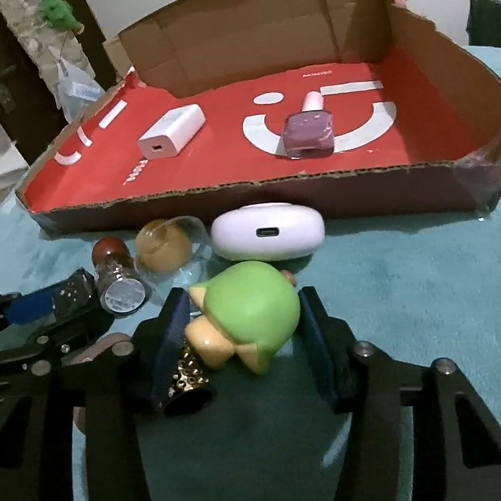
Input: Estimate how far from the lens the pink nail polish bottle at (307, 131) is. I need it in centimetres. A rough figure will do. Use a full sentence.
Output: In camera coordinates, the pink nail polish bottle at (307, 131) has a depth of 18 centimetres.
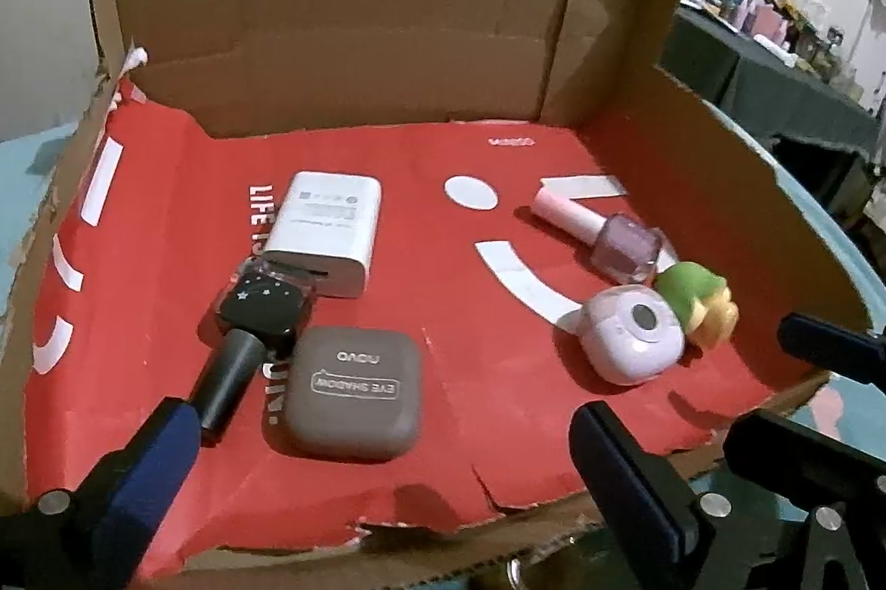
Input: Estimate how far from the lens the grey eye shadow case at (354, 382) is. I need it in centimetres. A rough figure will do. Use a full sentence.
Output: In camera coordinates, the grey eye shadow case at (354, 382) has a depth of 16 centimetres.
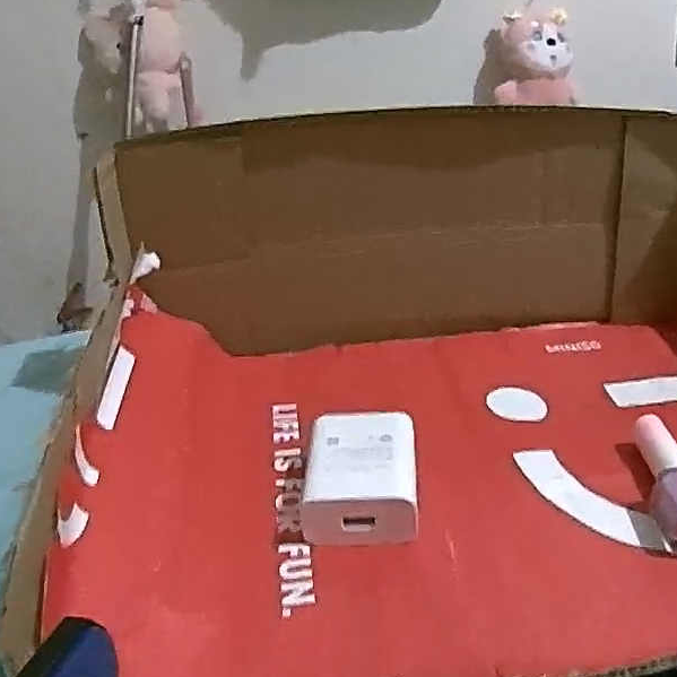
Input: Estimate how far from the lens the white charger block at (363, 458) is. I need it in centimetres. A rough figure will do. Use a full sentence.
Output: In camera coordinates, the white charger block at (363, 458) has a depth of 28 centimetres.
